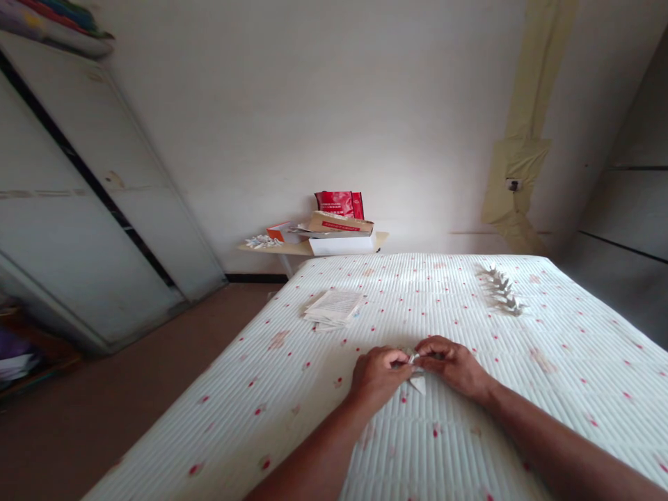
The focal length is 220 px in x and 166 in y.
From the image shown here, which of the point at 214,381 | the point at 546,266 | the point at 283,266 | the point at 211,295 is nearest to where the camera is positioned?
the point at 214,381

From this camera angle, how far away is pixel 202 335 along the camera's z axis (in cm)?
196.9

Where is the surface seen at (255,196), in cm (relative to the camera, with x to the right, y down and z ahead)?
(-48.2, -47.5, 162.1)

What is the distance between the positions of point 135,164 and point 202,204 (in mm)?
388

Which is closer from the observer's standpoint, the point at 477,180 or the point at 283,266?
the point at 477,180

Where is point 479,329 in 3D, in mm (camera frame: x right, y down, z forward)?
(293, 216, 390)

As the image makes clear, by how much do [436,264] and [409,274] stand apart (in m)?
0.113

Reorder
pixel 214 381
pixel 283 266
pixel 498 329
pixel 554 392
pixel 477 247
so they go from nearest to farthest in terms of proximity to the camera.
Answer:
1. pixel 554 392
2. pixel 498 329
3. pixel 214 381
4. pixel 477 247
5. pixel 283 266

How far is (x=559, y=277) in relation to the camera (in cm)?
48.5

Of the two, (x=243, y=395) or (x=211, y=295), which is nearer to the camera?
(x=243, y=395)

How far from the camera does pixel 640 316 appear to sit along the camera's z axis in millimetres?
565

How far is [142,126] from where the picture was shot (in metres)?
1.515

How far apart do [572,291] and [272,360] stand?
28.01 inches

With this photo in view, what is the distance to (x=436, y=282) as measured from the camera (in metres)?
0.580

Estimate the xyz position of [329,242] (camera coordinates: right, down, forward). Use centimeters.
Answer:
(-0.9, -5.1, 103.5)

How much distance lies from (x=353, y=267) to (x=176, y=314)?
5.191 feet

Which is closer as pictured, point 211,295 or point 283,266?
point 283,266

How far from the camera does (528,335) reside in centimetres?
34.5

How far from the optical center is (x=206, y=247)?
196.3 cm

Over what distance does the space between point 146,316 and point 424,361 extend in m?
1.765

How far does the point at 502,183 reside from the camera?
39.73 inches

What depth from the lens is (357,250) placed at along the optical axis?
1.033 meters

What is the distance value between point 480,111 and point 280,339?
1416 millimetres
